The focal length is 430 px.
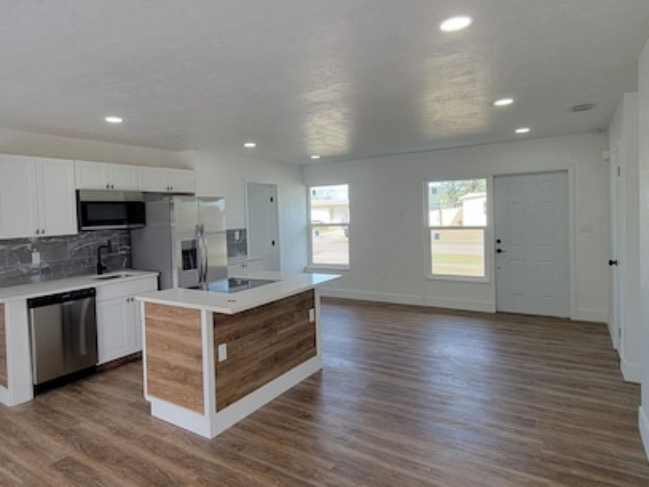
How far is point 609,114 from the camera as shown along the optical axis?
181 inches

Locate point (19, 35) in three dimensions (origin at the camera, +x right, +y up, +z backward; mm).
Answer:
(-1473, 1000, -1867)

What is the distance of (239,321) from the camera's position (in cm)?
316

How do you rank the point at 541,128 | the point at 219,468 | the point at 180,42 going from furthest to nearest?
1. the point at 541,128
2. the point at 219,468
3. the point at 180,42

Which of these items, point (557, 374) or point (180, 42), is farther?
point (557, 374)

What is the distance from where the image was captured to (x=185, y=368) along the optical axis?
9.86ft

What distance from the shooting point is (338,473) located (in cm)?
258

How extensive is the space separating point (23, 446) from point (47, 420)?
1.18 feet

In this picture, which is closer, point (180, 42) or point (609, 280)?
point (180, 42)

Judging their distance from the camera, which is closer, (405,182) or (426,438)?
(426,438)

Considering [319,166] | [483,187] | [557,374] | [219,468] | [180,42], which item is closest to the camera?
[180,42]

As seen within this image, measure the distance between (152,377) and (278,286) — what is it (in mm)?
1212

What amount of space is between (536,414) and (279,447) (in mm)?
1913

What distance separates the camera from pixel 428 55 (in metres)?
2.52

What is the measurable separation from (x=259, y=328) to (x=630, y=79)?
10.7 feet

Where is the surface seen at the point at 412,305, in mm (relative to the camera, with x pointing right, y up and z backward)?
(1331, -976, -7040)

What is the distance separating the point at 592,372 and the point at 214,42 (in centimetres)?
422

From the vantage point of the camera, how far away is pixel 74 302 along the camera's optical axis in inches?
149

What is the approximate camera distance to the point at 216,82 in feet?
9.07

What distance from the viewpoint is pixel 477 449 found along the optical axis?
9.48 ft

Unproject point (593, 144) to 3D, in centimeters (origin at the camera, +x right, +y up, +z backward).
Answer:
(332, 126, -577)

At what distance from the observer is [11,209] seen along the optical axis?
3597 millimetres

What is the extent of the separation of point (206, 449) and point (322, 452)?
76 cm
